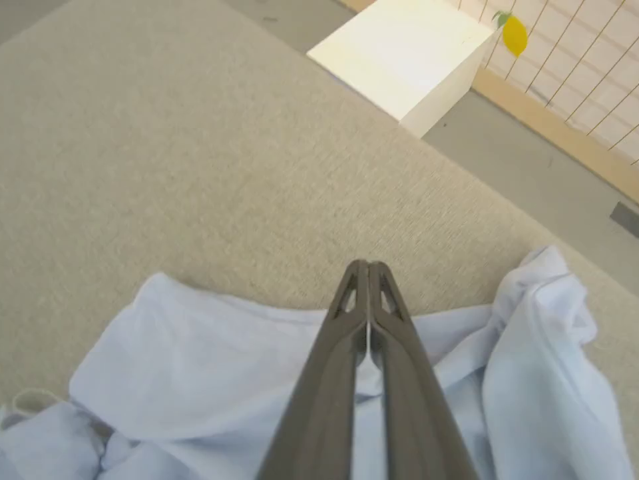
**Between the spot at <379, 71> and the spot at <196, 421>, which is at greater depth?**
spot at <379, 71>

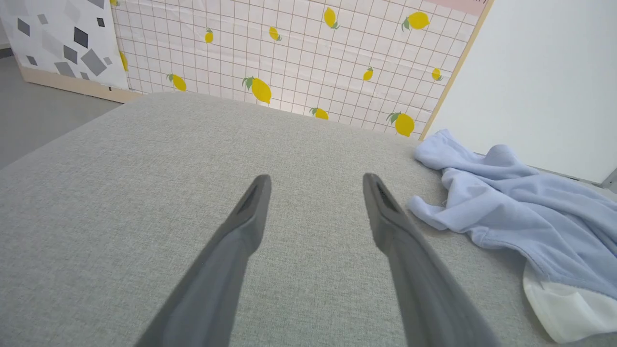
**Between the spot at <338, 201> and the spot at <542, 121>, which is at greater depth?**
spot at <542, 121>

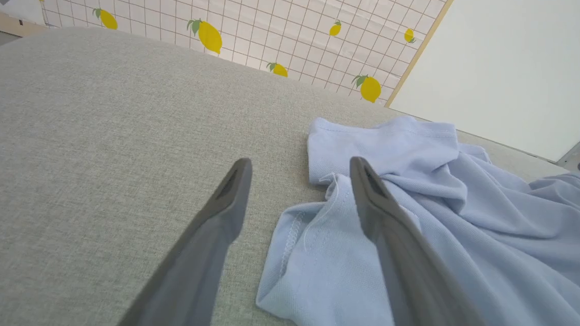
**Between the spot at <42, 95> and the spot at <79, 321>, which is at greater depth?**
spot at <42, 95>

